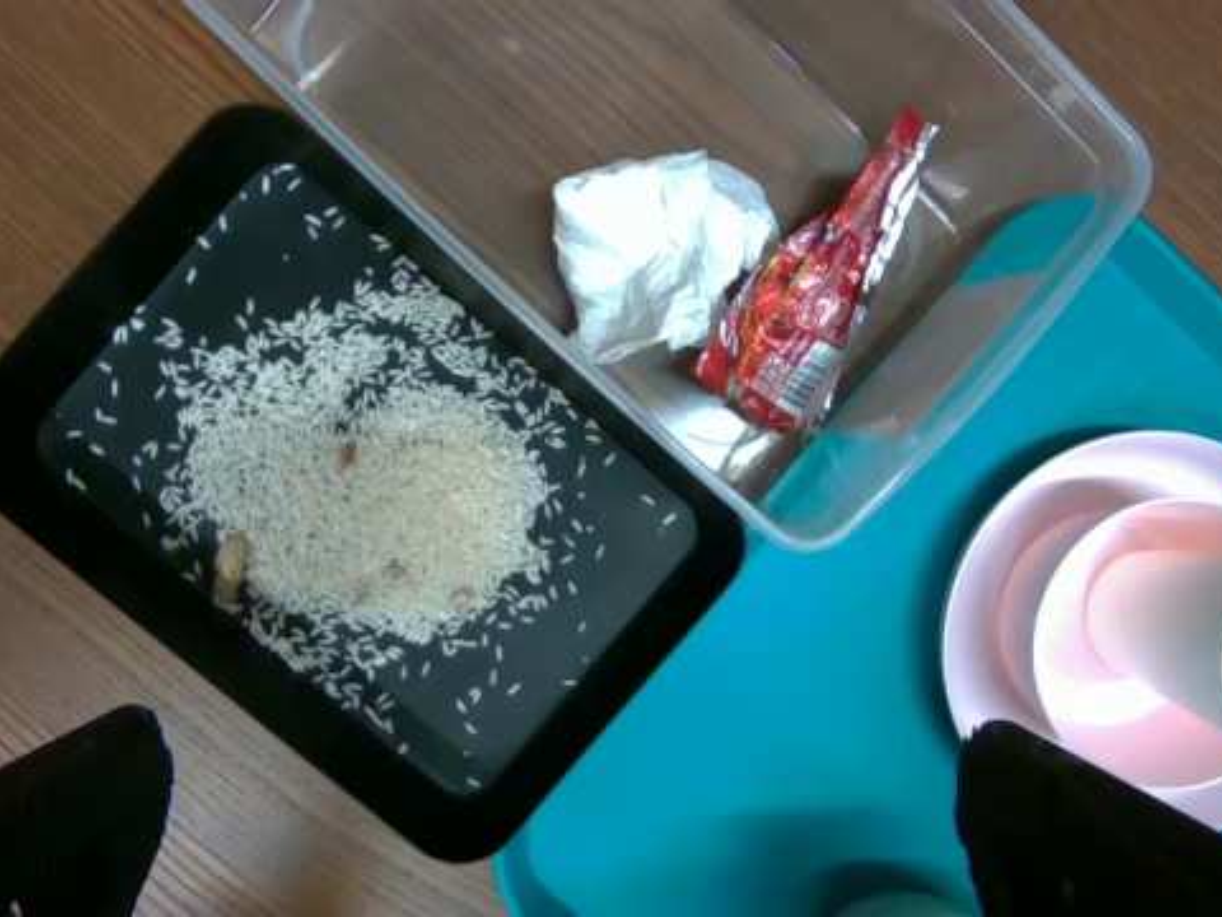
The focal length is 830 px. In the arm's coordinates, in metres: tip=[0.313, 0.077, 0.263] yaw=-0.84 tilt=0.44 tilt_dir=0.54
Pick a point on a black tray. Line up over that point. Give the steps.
Black tray: pixel (34, 383)
Spot straight below the gripper: (512, 523)
Error right in the picture ~ -0.193 m
Error up in the picture ~ 0.057 m
Picture right, in the arm's axes = (cos(yaw), sin(yaw)) = (cos(-0.84), sin(-0.84)) = (0.667, -0.745)
Picture up, in the arm's axes = (-sin(yaw), cos(yaw)) = (0.745, 0.667)
Move = error right * picture right + error up * picture up = -0.193 * (0.667, -0.745) + 0.057 * (0.745, 0.667) = (-0.086, 0.182) m
Goal = tip + move = (0.313, 0.077) + (-0.086, 0.182) = (0.227, 0.259) m
Distance to move = sqrt((-0.086)**2 + 0.182**2) = 0.201 m
Lined up before moving (within 0.02 m)? 0.201 >= 0.02, so no
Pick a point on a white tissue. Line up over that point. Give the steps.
White tissue: pixel (642, 243)
Spot straight below the gripper: (512, 523)
Error right in the picture ~ 0.047 m
Error up in the picture ~ 0.111 m
Picture right, in the arm's axes = (cos(yaw), sin(yaw)) = (cos(-0.84), sin(-0.84)) = (0.667, -0.745)
Picture up, in the arm's axes = (-sin(yaw), cos(yaw)) = (0.745, 0.667)
Move = error right * picture right + error up * picture up = 0.047 * (0.667, -0.745) + 0.111 * (0.745, 0.667) = (0.114, 0.039) m
Goal = tip + move = (0.313, 0.077) + (0.114, 0.039) = (0.427, 0.116) m
Distance to move = sqrt(0.114**2 + 0.039**2) = 0.120 m
Lined up before moving (within 0.02 m)? 0.120 >= 0.02, so no
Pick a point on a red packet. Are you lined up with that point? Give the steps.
Red packet: pixel (821, 284)
Spot straight below the gripper: (512, 523)
Error right in the picture ~ 0.117 m
Error up in the picture ~ 0.097 m
Picture right, in the arm's axes = (cos(yaw), sin(yaw)) = (cos(-0.84), sin(-0.84)) = (0.667, -0.745)
Picture up, in the arm's axes = (-sin(yaw), cos(yaw)) = (0.745, 0.667)
Move = error right * picture right + error up * picture up = 0.117 * (0.667, -0.745) + 0.097 * (0.745, 0.667) = (0.150, -0.022) m
Goal = tip + move = (0.313, 0.077) + (0.150, -0.022) = (0.463, 0.055) m
Distance to move = sqrt(0.150**2 + (-0.022)**2) = 0.152 m
Lined up (within 0.02 m)? 0.152 >= 0.02, so no
